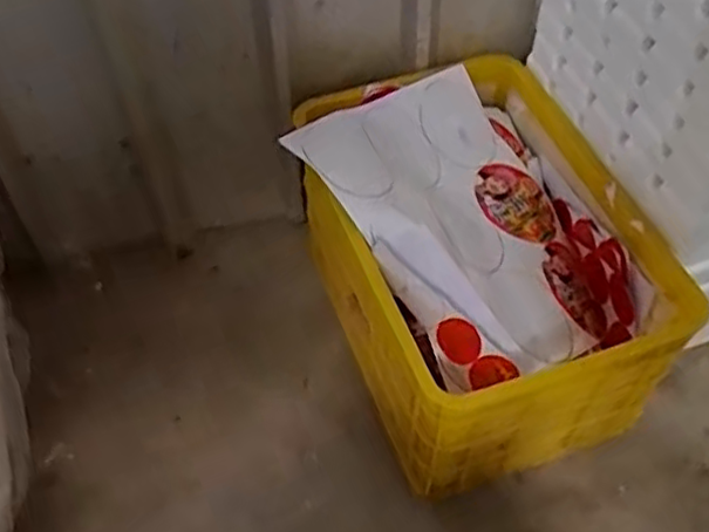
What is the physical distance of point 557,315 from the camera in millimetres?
1024

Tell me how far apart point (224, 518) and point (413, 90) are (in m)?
0.662

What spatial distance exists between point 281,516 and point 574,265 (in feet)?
1.740

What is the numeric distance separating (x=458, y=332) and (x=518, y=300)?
0.392 ft

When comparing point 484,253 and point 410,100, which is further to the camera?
point 410,100

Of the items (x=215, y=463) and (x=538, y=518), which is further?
(x=215, y=463)

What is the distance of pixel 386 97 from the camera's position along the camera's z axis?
1.142 meters

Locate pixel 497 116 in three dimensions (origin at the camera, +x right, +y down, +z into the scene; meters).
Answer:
(0.221, -0.232, 1.217)

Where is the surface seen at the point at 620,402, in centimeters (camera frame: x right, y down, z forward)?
(34.7, 17.8, 102.8)

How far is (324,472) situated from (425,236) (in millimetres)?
353

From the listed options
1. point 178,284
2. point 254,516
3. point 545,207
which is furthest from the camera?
point 178,284

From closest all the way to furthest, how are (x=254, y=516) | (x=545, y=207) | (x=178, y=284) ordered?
(x=254, y=516)
(x=545, y=207)
(x=178, y=284)

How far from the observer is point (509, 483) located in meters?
1.072

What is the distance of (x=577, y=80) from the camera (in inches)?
43.11

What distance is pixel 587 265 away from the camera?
110.1 cm

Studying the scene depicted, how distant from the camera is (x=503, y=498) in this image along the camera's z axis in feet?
3.475

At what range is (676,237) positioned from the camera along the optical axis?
966mm

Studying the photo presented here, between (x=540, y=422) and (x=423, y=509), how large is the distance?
197 millimetres

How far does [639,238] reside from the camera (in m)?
1.008

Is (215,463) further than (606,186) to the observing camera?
Yes

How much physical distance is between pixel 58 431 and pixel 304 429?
14.37 inches

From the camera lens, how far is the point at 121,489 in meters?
1.103

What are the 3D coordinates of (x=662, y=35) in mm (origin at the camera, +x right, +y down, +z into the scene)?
(344, -258, 883)
